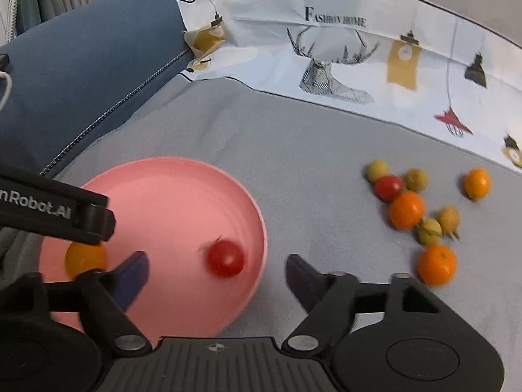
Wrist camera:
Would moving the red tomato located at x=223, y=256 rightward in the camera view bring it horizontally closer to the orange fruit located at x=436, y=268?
Yes
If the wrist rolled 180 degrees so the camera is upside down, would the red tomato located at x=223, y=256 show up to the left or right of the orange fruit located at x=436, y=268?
Right
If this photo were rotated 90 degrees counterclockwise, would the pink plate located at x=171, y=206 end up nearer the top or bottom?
Bottom
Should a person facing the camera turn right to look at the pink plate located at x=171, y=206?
Yes
